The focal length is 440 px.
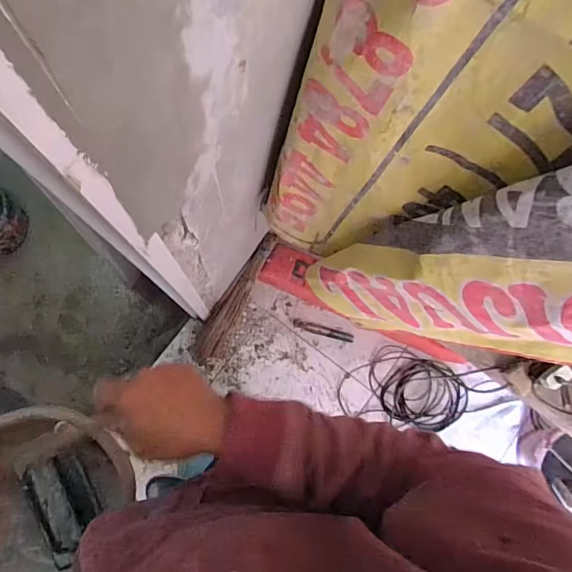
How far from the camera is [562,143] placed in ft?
1.69

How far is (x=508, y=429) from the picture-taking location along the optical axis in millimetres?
1635

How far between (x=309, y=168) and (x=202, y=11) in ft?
1.33

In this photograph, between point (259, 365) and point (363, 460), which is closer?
point (363, 460)

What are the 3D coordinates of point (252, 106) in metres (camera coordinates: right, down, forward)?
(-0.046, -0.235, 0.585)

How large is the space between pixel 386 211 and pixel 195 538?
1.903 feet

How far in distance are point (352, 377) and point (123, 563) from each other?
4.543ft

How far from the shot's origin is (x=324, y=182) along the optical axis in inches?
29.65

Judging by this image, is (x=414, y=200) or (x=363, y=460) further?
(x=414, y=200)

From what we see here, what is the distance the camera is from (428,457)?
13.20 inches

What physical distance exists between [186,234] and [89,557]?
49.2 cm

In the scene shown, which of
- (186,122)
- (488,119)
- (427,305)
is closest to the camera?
(186,122)

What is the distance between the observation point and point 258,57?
49.6 cm

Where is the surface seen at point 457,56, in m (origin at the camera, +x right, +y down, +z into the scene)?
(0.173, -0.234, 0.478)

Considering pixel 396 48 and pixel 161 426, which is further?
pixel 396 48

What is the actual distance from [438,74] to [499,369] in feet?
2.33

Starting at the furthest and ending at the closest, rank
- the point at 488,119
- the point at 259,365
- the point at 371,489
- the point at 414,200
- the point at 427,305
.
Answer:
the point at 259,365
the point at 427,305
the point at 414,200
the point at 488,119
the point at 371,489

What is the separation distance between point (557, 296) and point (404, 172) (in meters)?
0.26

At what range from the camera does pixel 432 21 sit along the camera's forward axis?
45.2 cm

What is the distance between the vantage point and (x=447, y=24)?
0.45 meters

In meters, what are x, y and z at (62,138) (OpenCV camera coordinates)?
(-0.159, -0.105, 0.301)

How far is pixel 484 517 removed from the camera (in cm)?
23.3

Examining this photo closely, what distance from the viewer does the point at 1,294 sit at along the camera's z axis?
1645 millimetres
